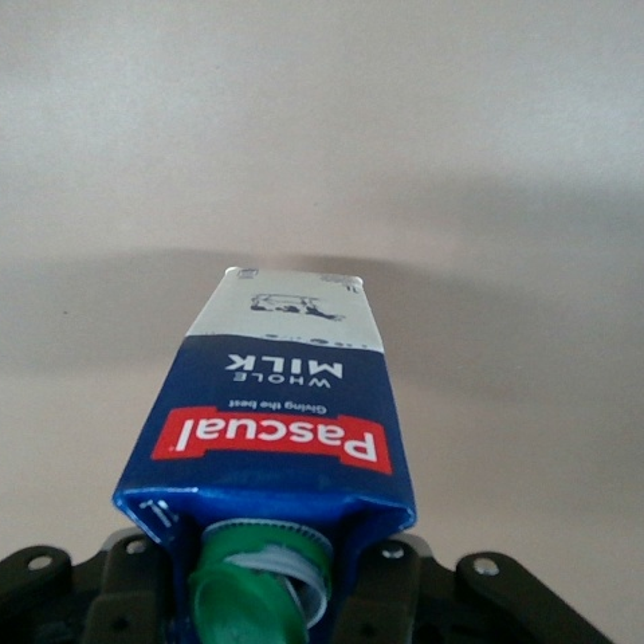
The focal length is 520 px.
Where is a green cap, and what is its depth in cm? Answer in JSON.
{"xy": [255, 584], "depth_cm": 11.2}
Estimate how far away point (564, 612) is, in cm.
9.6
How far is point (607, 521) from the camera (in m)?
0.462
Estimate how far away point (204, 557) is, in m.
0.119
